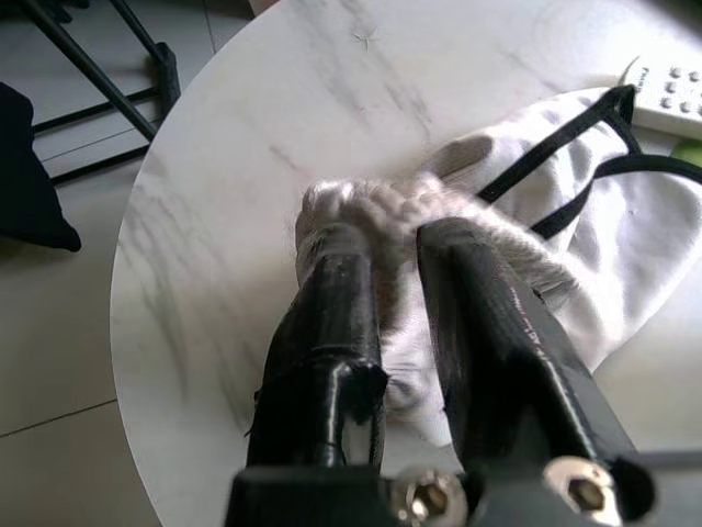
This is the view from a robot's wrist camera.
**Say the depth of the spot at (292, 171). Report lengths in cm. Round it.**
27 cm

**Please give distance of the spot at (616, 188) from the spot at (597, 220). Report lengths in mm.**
22 mm

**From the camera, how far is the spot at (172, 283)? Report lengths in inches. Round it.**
10 in

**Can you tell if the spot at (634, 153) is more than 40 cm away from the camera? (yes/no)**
no

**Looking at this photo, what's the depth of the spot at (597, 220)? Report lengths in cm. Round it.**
23 cm

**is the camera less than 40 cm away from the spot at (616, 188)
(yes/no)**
yes

